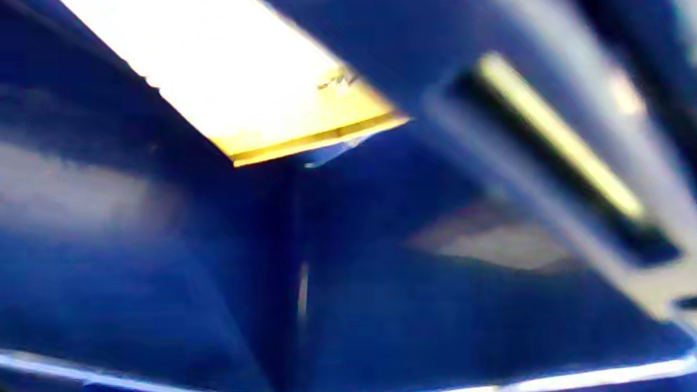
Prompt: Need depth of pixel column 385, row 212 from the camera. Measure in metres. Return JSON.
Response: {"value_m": 0.24}

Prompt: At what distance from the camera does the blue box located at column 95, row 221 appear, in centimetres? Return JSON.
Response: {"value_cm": 20}

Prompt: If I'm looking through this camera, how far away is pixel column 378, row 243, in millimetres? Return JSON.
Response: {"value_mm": 234}

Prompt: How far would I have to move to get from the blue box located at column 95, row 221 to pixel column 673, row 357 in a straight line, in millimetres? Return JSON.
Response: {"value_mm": 191}

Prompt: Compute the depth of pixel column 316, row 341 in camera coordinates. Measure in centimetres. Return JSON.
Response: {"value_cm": 24}

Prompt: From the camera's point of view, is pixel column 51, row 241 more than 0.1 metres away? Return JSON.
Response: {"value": true}

